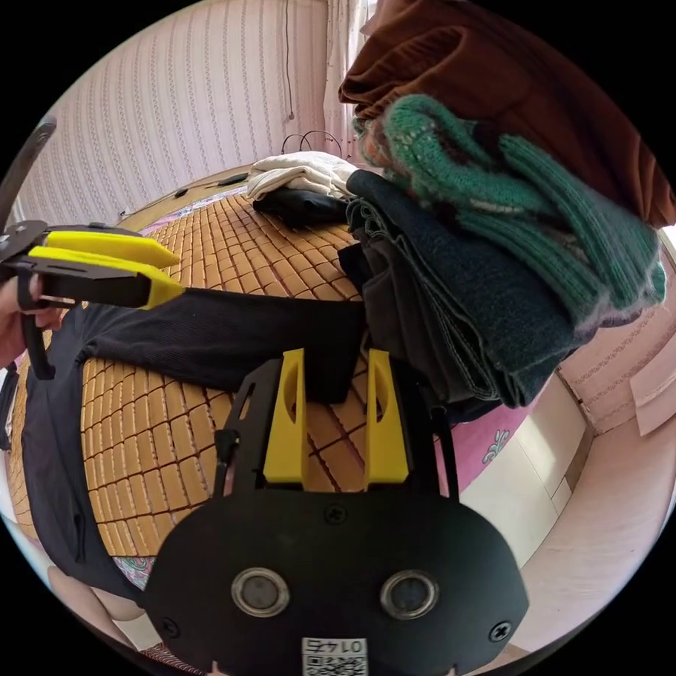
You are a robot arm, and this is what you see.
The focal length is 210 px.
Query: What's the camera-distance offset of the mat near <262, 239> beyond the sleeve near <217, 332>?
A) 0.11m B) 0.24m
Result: A)
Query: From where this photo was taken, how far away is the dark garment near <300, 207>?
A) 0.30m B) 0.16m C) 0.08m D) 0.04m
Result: A)
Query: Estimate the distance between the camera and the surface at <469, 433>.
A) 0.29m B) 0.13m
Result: B)
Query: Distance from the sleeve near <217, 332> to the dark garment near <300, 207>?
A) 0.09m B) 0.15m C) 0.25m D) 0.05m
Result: C)
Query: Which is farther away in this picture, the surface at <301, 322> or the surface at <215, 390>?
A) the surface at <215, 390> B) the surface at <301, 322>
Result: B)
